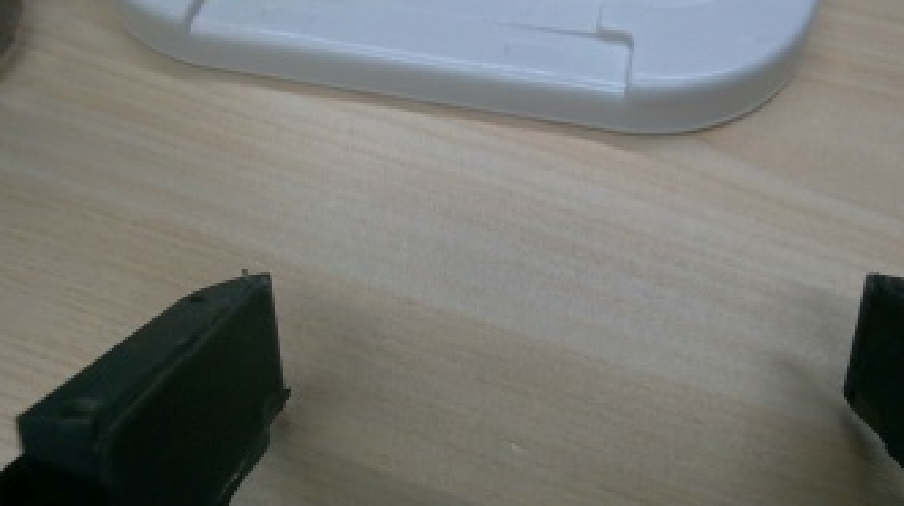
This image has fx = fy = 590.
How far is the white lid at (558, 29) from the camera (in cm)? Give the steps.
True size ≈ 14.5 cm
Opposite edges: (132, 29), (804, 29)
Size in the image = 804 − 132 = 672 px
Distance from the camera = focal length × true size ÷ size in the image = 590 × 14.5 ÷ 672 = 12.7 cm
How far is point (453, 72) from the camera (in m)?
0.120
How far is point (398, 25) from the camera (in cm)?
12.4
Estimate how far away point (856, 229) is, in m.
0.114
